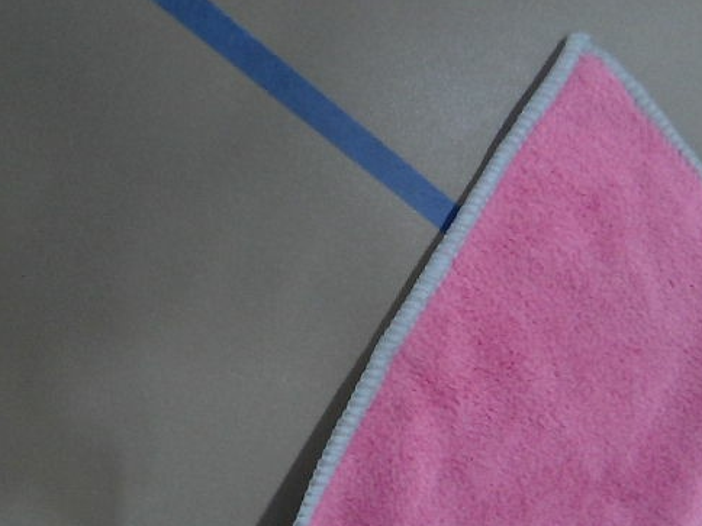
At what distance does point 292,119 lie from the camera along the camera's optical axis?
0.186 meters

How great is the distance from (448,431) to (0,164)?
0.472ft

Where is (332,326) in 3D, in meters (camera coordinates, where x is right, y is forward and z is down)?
(-0.005, 0.191, 0.018)

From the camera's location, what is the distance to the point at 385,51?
0.651 feet

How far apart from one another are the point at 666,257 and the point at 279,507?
160mm

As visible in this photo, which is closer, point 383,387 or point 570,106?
point 383,387

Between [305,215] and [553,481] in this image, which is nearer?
[305,215]

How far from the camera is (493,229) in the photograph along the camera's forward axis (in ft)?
0.698

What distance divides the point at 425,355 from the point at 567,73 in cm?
10.6

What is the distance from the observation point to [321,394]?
18.9 cm

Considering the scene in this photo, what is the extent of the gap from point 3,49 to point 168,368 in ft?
0.287

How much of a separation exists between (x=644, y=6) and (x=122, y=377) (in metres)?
0.214

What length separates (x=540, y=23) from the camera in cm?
22.2

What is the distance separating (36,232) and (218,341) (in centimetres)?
5.3

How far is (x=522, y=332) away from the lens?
0.712 feet

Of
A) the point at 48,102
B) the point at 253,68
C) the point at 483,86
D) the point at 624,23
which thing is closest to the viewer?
the point at 48,102

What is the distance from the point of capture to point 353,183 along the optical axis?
19.4cm

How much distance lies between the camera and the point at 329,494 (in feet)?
0.620

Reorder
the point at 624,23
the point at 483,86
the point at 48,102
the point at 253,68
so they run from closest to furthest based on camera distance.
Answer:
the point at 48,102
the point at 253,68
the point at 483,86
the point at 624,23

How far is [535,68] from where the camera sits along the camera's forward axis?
0.221 metres

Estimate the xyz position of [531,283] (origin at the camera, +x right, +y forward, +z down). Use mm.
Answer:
(58, 219, 7)

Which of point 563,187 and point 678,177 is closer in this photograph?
point 563,187

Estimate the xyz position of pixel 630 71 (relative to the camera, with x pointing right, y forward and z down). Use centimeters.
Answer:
(9.7, 23.8, -6.7)
